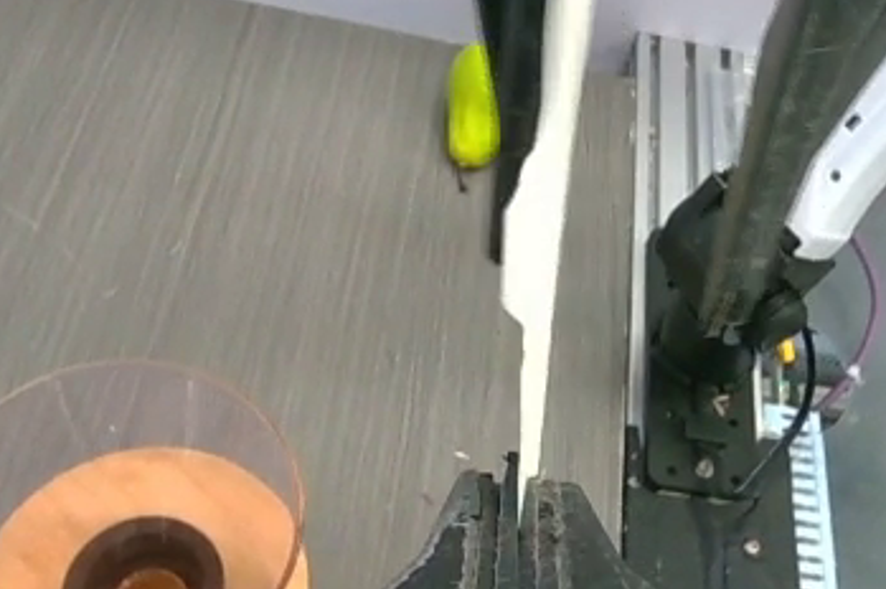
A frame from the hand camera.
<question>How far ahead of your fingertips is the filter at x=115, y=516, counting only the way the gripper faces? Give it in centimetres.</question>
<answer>12.3cm</answer>
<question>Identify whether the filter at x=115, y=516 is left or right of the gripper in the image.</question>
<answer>Left</answer>
